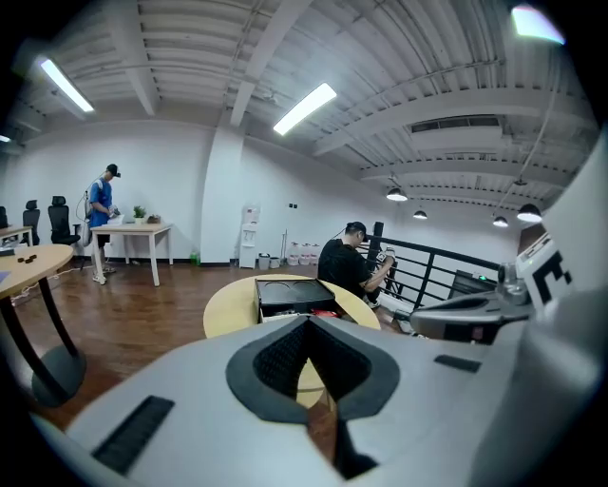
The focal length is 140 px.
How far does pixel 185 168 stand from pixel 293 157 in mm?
2235

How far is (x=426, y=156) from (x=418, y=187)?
211.1 centimetres

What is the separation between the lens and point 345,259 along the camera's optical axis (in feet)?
4.097

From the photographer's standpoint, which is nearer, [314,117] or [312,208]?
[314,117]

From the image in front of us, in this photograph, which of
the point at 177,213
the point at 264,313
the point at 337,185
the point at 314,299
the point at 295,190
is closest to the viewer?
the point at 264,313

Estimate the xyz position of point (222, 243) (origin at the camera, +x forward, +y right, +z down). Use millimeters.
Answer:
(2458, -1555, -44)

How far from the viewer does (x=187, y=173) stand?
1.993 m

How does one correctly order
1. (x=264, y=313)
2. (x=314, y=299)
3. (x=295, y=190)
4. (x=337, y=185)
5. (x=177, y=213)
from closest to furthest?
(x=264, y=313), (x=314, y=299), (x=177, y=213), (x=295, y=190), (x=337, y=185)

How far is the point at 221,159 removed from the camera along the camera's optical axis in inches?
83.76

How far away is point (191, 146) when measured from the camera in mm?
1888

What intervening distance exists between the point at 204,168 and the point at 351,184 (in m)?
3.729

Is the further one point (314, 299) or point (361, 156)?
point (361, 156)

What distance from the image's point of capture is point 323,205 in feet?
12.091

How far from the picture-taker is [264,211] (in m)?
2.944

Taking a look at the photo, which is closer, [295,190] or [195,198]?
[195,198]

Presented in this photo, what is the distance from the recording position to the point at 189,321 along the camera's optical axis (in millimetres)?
1046

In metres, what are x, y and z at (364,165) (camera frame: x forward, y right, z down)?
(3.682, 1.686, -2.335)

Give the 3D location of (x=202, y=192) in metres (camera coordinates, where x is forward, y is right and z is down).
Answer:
(2.239, -1.916, -0.981)

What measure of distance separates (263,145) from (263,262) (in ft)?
8.090

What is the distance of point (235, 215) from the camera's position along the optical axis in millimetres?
2627

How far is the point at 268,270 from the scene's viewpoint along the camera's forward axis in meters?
2.741

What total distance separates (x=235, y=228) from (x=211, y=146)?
1667mm

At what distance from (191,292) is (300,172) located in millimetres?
3165
